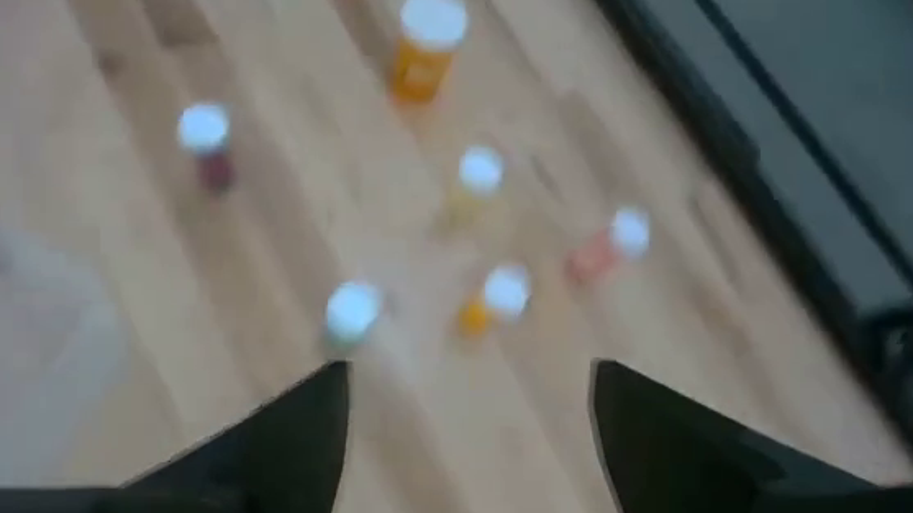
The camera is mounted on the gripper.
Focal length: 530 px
To drag a cursor across this photo from the bottle seen at x=620, y=245 to the white round cap seen at x=433, y=15, which way would you move the mouse, right or left? -> left
If a robot used the white round cap seen at x=433, y=15's position as its estimate of where the bottle seen at x=620, y=245 is, which way would that estimate be off in the image, left or right? -> left
If the image is covered over from the bottom upward, is the bottle seen at x=620, y=245 hidden before the white round cap seen at x=433, y=15? -> yes
